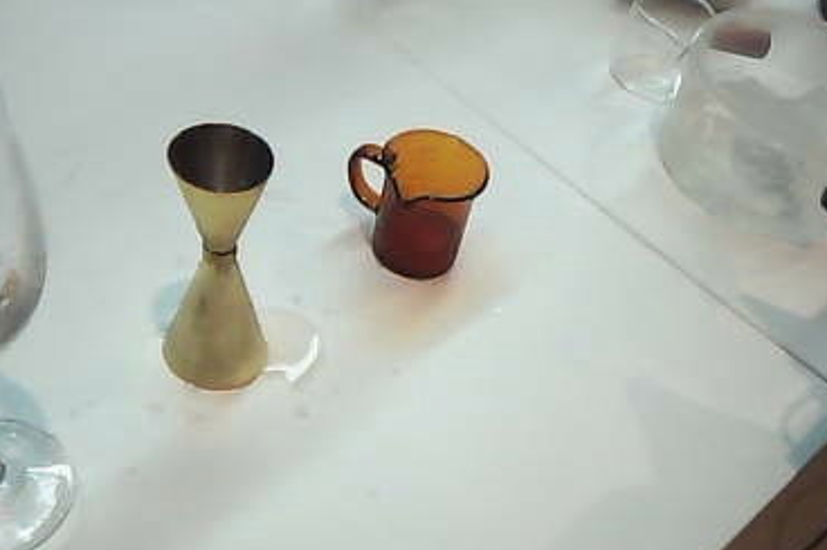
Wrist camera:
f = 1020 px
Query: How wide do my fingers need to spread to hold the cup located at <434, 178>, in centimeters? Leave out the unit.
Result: 6.1
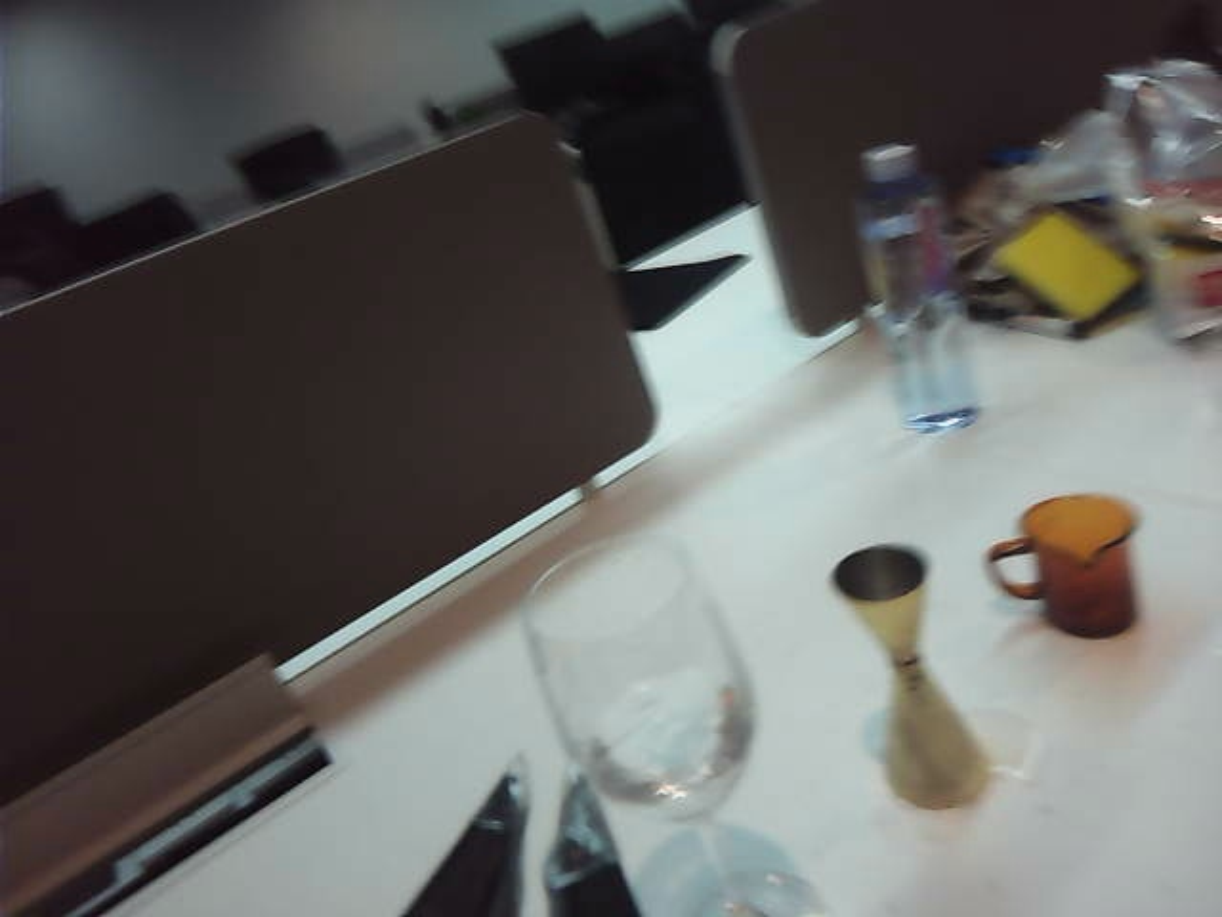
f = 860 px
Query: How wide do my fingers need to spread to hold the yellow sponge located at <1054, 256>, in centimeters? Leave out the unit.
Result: 10.4
